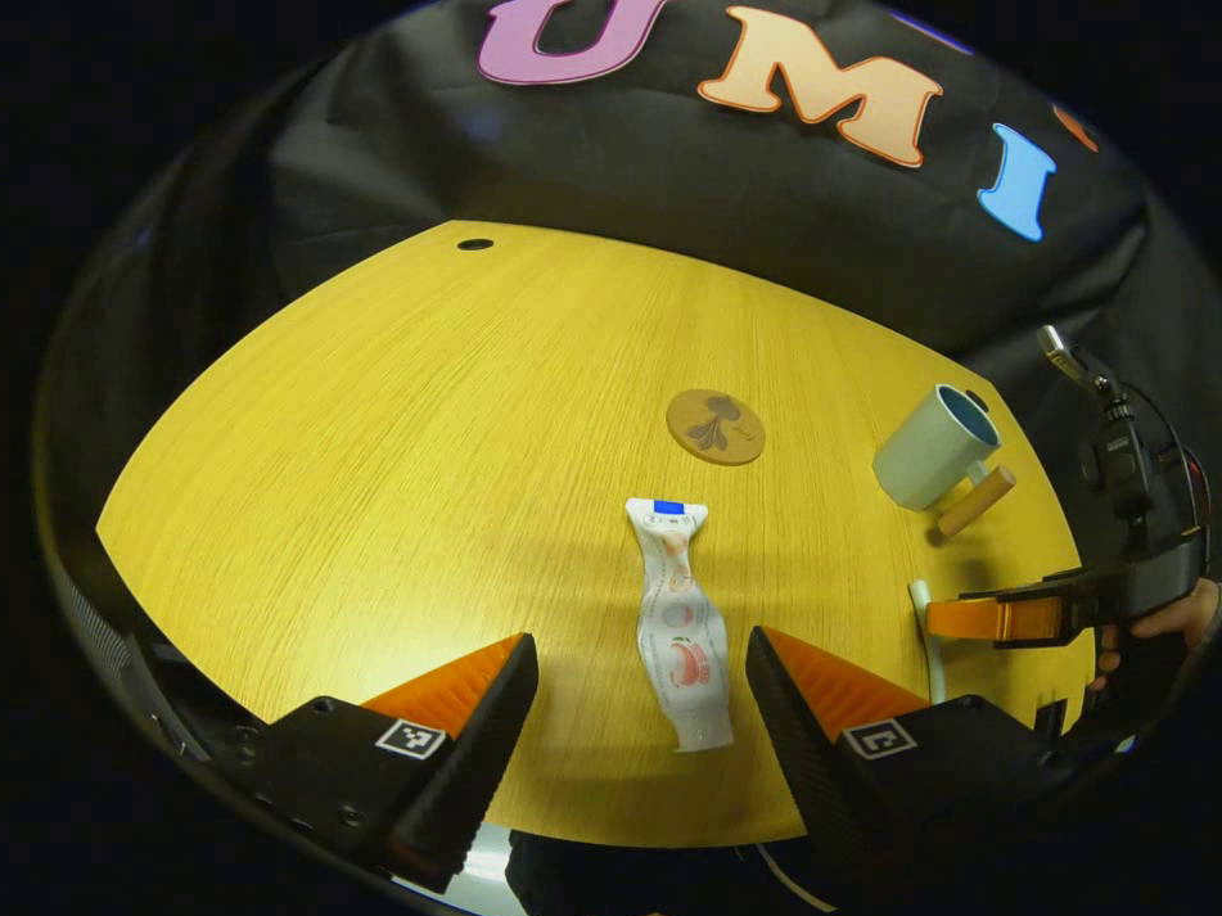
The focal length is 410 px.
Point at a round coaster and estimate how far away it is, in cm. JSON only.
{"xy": [717, 428], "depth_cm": 29.9}
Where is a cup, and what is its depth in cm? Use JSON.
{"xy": [939, 445], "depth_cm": 24.4}
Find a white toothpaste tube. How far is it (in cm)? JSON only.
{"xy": [677, 634], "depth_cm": 18.0}
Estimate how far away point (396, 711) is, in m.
0.079
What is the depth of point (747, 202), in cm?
46.8
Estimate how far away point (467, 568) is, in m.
0.197
